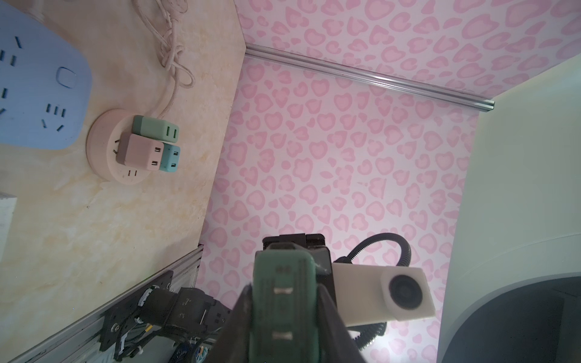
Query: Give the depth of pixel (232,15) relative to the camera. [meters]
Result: Looks like 0.593m.
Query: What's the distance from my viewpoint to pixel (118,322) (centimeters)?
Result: 37.9cm, roughly.
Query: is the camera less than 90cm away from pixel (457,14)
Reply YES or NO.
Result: YES.
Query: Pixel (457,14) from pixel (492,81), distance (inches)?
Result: Close to 12.9in.
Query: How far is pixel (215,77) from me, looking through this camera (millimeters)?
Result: Somewhere near 569mm.
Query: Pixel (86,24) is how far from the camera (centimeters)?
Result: I'd estimate 23.2cm.
